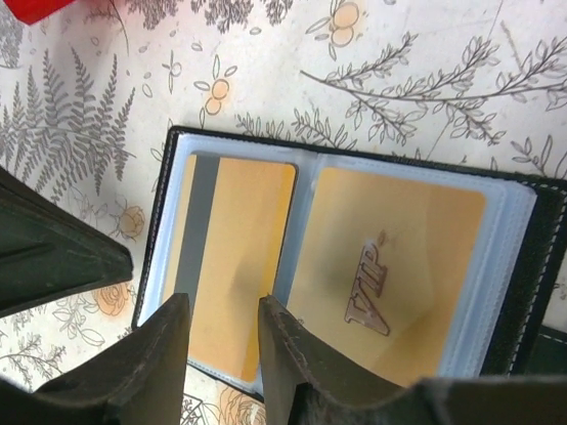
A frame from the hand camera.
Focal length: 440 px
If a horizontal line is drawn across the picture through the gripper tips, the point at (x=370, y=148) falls above it.
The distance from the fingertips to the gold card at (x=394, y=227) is 6 cm.
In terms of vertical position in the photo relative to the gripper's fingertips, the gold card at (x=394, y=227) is further up.
